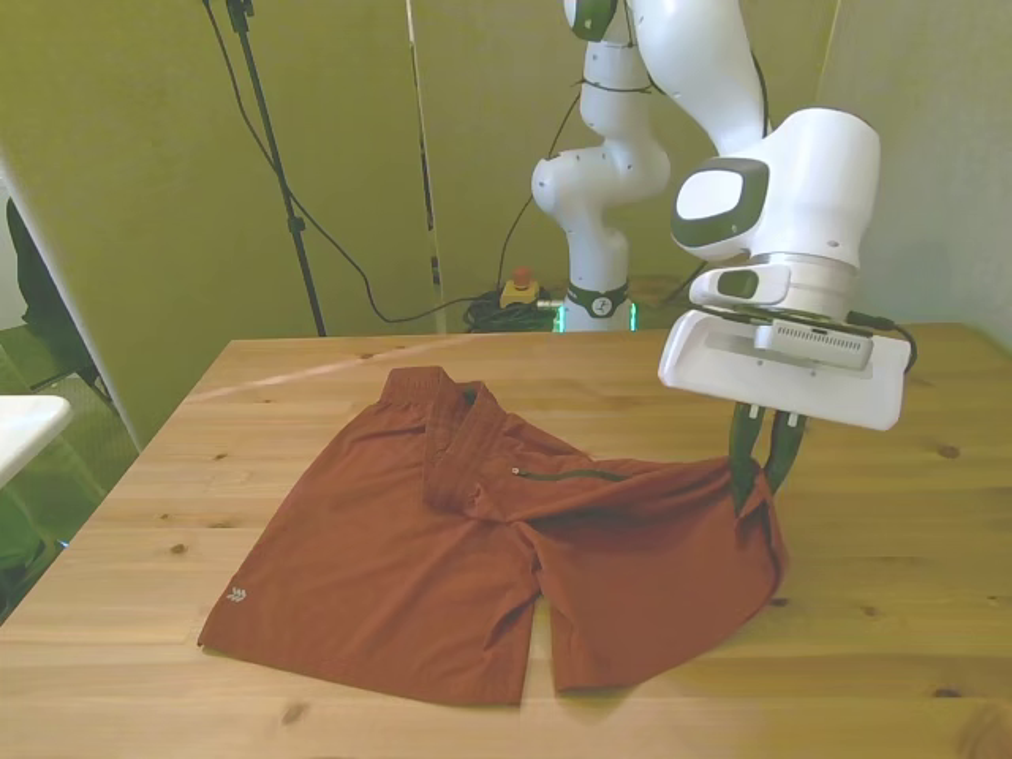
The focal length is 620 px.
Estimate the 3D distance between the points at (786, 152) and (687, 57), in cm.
19.3
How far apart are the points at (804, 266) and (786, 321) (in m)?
0.046
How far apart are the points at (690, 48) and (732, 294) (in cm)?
29.6
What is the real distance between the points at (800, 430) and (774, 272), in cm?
13.6
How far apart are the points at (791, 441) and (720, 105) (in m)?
0.381
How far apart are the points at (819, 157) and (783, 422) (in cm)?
21.7
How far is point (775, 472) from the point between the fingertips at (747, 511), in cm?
4.3
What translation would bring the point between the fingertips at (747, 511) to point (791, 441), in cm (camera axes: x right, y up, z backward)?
3.2, 6.2, 1.5
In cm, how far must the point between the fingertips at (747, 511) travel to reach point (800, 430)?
8.3
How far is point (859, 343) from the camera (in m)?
0.512
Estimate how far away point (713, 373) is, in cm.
52.5
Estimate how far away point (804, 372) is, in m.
0.517
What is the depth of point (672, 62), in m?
0.648
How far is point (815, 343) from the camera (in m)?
0.516
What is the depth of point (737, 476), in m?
0.533
